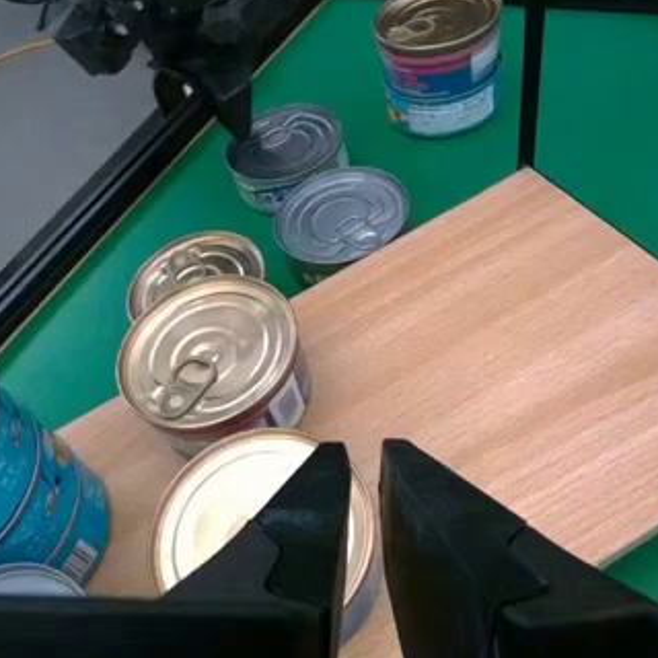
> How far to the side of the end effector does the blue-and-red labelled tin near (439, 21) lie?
Right by 8.6 centimeters
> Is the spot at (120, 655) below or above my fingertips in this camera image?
Below
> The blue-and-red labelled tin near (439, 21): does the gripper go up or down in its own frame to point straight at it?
Up
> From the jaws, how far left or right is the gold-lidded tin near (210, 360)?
Left by 4.6 centimeters
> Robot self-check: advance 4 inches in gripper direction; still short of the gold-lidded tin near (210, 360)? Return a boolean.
True
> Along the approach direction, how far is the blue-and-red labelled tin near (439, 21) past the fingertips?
~39.6 centimeters
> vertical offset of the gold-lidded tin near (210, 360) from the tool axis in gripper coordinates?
Down by 4.3 centimeters
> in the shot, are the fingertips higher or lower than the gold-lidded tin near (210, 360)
Lower
